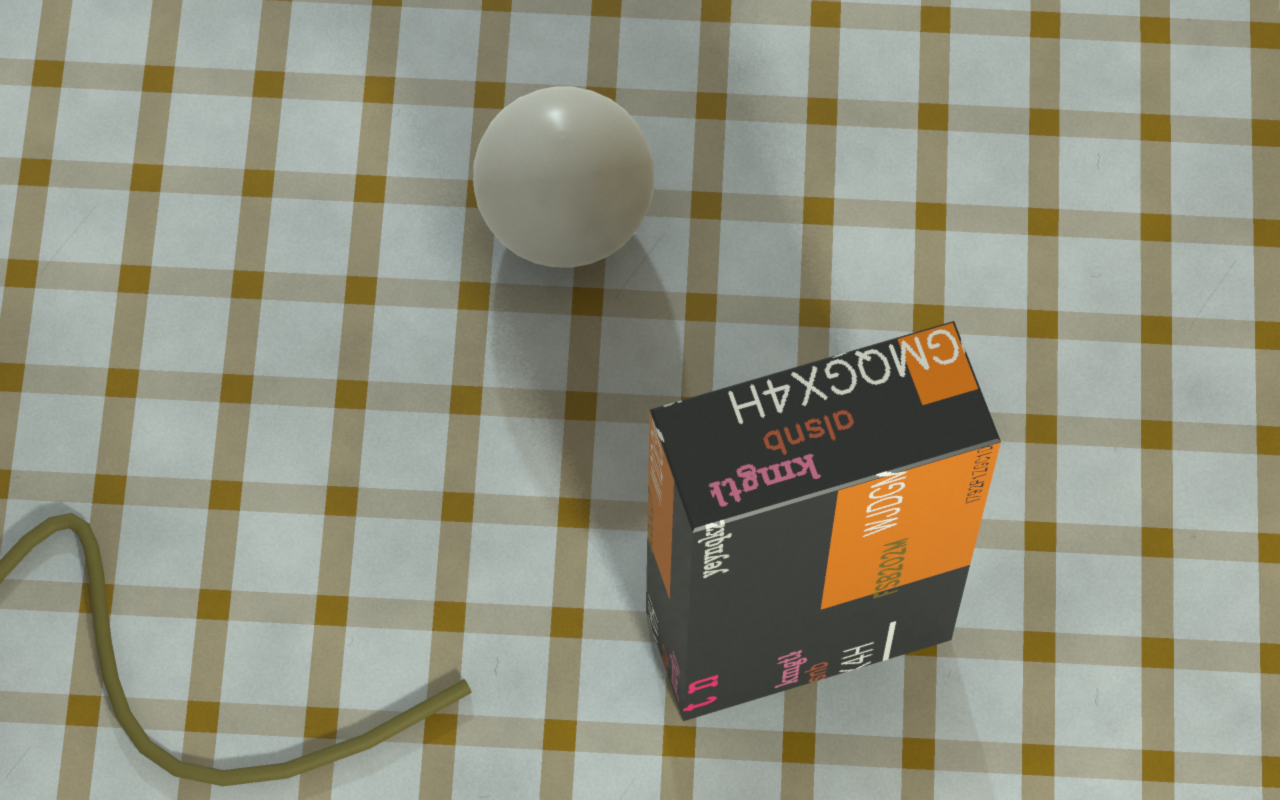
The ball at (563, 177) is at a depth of 1112 mm.
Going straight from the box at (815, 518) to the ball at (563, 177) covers 184 mm.
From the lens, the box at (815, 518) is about 974 mm away.
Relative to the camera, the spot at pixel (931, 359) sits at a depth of 974 mm.
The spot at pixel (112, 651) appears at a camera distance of 1104 mm.
